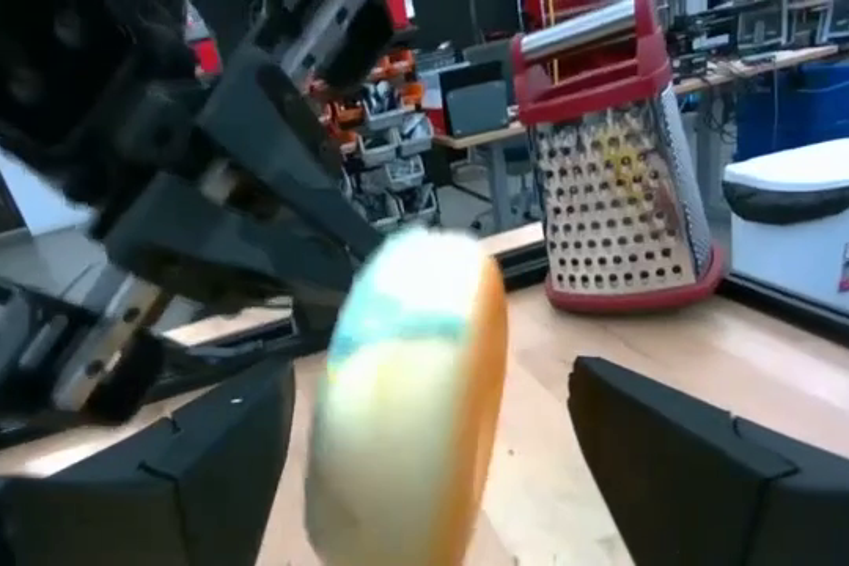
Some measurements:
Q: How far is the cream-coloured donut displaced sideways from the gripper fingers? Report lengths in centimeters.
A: 0.6 centimetres left.
